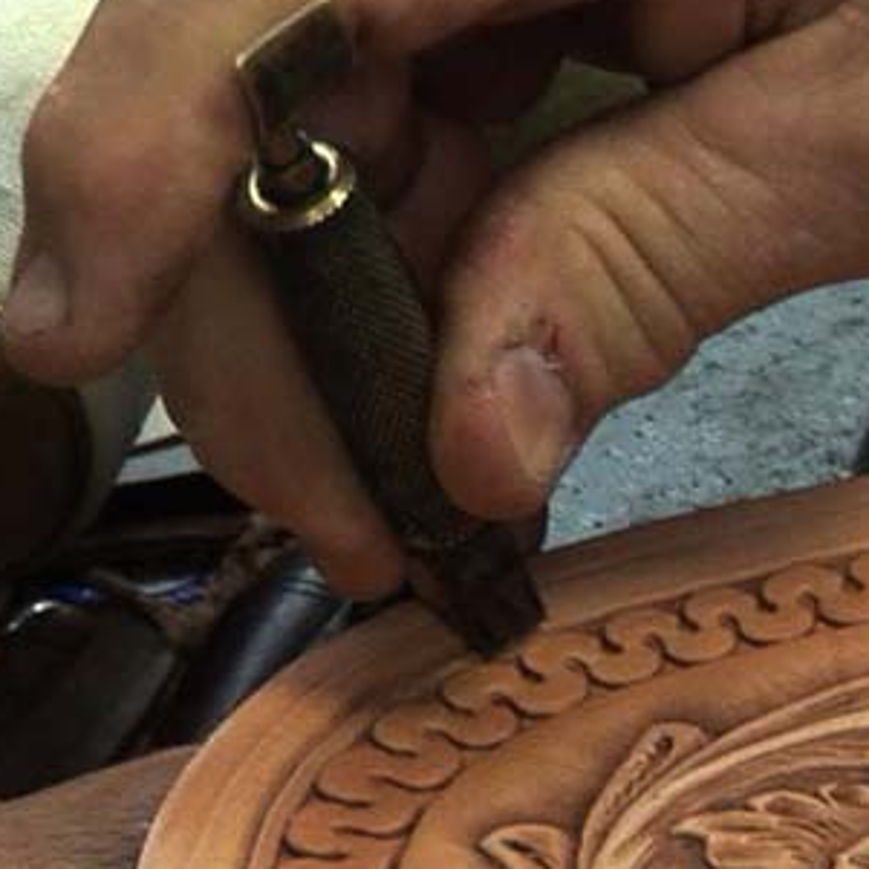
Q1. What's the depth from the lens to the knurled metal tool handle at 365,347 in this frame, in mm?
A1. approx. 535 millimetres

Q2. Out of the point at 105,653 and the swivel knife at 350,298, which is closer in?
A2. the swivel knife at 350,298

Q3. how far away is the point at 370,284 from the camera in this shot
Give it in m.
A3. approx. 0.527 metres

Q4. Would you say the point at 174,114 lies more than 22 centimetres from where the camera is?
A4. yes

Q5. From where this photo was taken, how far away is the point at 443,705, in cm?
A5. approx. 56.4 centimetres

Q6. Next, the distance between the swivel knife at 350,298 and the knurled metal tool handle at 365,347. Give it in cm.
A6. approx. 0.9 centimetres

